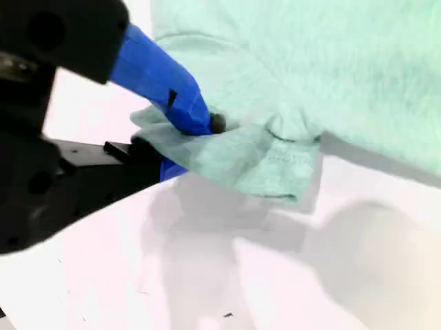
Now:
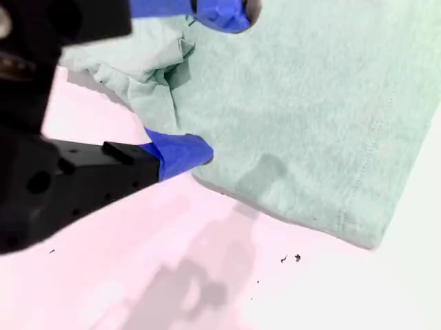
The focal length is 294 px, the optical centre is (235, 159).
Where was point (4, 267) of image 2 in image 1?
[179, 320]
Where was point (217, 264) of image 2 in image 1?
out of view
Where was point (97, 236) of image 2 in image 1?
[340, 320]
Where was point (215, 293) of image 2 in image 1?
out of view
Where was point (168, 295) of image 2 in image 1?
out of view
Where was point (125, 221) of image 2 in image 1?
[406, 311]
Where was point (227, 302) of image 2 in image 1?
out of view
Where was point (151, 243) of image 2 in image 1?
out of view
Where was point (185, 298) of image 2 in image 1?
out of view
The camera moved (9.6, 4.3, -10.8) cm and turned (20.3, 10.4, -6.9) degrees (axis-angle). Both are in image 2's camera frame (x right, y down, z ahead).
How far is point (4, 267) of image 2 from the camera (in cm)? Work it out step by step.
Match in image 1: (179, 320)
Lens distortion: too large to triangulate
Depth ≈ 20.9 cm
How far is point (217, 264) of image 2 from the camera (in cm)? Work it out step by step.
Match in image 1: out of view, so can't triangulate
Depth ≈ 15.2 cm
